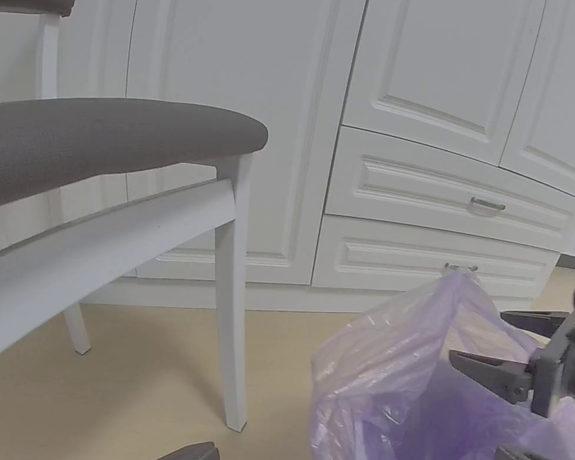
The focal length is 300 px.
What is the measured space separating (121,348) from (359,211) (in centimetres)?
57.6

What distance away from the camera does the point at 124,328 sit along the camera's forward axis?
63.5 centimetres

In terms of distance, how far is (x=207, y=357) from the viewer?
0.576 metres

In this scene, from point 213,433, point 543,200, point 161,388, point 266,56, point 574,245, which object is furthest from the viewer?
point 574,245

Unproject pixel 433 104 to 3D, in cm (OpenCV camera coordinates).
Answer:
(28.6, -27.3, 57.7)

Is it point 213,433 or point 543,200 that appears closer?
point 213,433

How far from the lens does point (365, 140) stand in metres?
0.597

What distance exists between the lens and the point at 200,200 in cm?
25.2

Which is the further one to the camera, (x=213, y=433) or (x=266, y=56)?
(x=266, y=56)

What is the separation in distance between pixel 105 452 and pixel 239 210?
41.4 centimetres

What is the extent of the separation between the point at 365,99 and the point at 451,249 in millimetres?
421

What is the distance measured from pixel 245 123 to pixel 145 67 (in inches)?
16.37

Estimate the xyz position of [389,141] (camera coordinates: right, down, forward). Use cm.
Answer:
(19.8, -18.5, 59.8)

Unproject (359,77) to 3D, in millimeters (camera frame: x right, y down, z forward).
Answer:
(124, -294, 556)

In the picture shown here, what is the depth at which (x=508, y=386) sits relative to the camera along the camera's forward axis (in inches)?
6.31

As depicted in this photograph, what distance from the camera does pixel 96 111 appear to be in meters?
0.133

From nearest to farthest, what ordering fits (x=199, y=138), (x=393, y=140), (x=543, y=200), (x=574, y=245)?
1. (x=199, y=138)
2. (x=393, y=140)
3. (x=543, y=200)
4. (x=574, y=245)

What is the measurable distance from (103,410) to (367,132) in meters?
0.694

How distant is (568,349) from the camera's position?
0.148 metres

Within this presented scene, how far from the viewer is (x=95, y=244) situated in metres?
0.157

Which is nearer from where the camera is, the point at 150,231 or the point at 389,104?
the point at 150,231

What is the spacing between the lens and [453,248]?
70.1 cm

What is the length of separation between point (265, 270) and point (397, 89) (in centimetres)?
47.1
